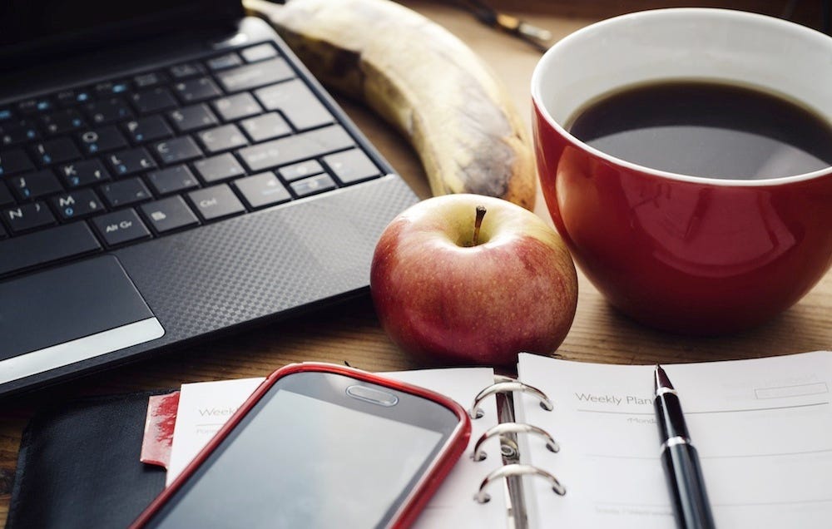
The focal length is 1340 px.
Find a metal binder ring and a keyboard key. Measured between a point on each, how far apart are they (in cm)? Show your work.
Metal binder ring: at (517, 472), depth ≈ 37.8 cm
Keyboard key: at (295, 148), depth ≈ 51.0 cm
Gap in the image plane ≈ 12.7 cm
Depth gap = 51.0 − 37.8 = 13.2 cm
Distance = √(gap in the image plane² + depth gap²) = √(12.7² + 13.2²) = 18.3 cm
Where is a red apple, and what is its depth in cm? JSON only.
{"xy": [472, 281], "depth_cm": 42.3}
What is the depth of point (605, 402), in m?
0.407
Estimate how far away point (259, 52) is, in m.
0.567
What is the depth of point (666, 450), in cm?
38.8
